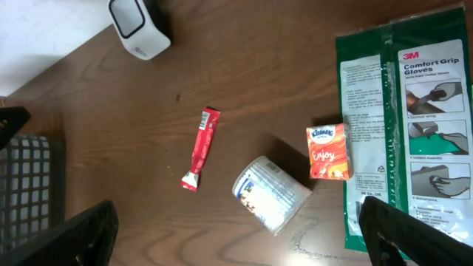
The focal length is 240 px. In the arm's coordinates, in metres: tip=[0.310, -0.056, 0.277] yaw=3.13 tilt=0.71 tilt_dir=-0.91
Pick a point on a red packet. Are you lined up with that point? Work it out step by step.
Red packet: at (211, 114)
Going straight down, the gripper lands at: (325, 177)
Error right in the picture ≈ -0.201 m
Error up in the picture ≈ 0.105 m
Picture right, in the arm's axes = (cos(yaw), sin(yaw)) = (cos(3.13), sin(3.13)) = (-1.000, 0.012)
Picture up, in the arm's axes = (-sin(yaw), cos(yaw)) = (-0.012, -1.000)
Move = error right · picture right + error up · picture up = -0.201 · (-1.000, 0.012) + 0.105 · (-0.012, -1.000) = (0.200, -0.107) m
New position = tip + move = (0.310, -0.056) + (0.200, -0.107) = (0.510, -0.163) m
Distance to move = √(0.200² + (-0.107)²) = 0.227 m
Lined up (within 0.02 m)? 0.227 ≥ 0.02, so no
